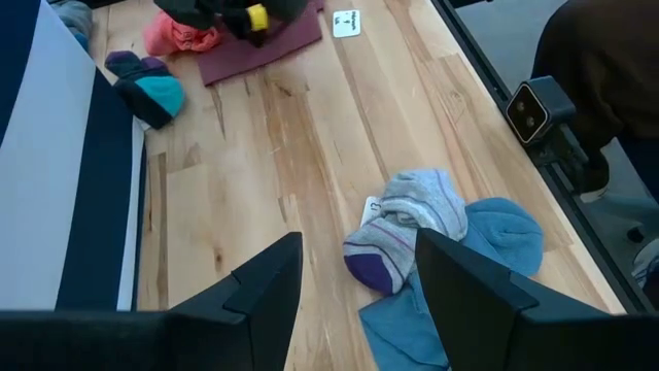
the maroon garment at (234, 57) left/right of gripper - left
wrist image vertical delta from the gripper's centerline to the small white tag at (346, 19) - 11.7 cm up
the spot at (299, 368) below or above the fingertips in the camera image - below
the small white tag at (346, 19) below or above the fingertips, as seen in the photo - above
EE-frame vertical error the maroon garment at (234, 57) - 6.9 cm up
